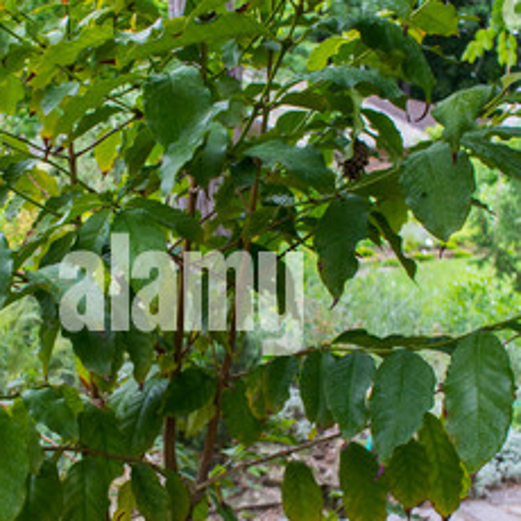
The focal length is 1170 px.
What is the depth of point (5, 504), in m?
1.238
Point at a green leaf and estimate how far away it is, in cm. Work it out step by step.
Location: (479, 397)
Edges: (476, 470), (481, 334)
Size in pixels = sqrt((481 - 476)^2 + (470 - 334)^2) = 136 px
True size ≈ 14.0 cm
Depth = focal length * true size / size in pixels = 1170 * 14.0 / 136 = 120.4 cm
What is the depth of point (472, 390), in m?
1.214
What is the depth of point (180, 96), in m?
1.303
